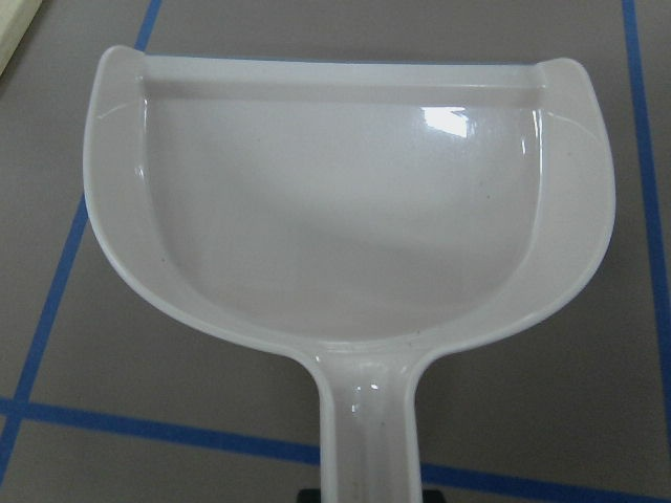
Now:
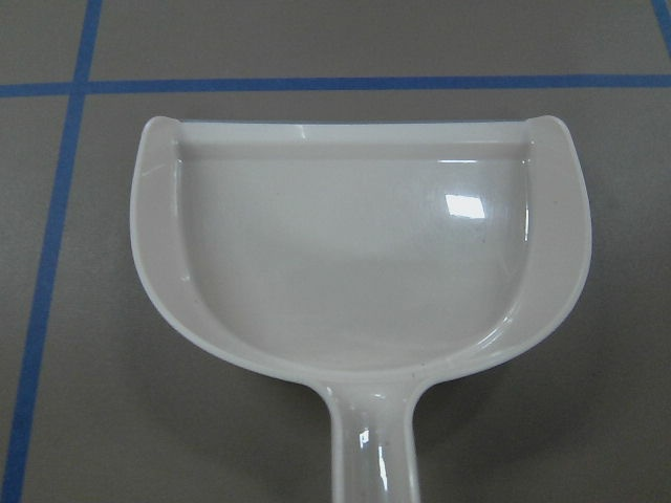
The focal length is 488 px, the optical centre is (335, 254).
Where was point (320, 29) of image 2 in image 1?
out of view
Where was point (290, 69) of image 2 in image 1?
out of view
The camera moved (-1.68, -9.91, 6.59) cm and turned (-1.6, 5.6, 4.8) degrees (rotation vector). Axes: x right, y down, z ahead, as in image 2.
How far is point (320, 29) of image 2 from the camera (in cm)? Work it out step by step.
Same point in image 1: out of view, so can't triangulate
Estimated depth ~ 32.8 cm
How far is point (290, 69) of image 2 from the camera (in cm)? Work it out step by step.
Same point in image 1: out of view, so can't triangulate
Estimated depth ~ 31.6 cm
